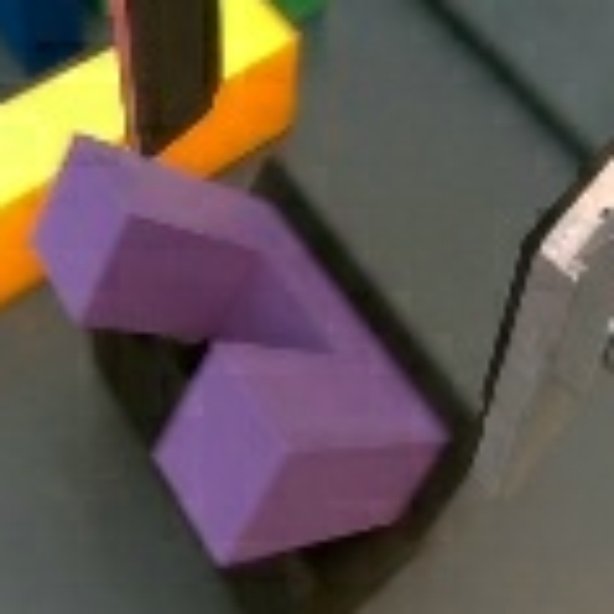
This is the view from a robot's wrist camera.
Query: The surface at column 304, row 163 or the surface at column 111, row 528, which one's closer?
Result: surface at column 111, row 528
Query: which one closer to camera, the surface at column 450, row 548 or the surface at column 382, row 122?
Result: surface at column 450, row 548
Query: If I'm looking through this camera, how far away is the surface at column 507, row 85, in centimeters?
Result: 42
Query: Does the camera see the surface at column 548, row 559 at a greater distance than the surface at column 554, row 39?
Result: No.
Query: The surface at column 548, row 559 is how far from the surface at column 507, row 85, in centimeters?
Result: 20
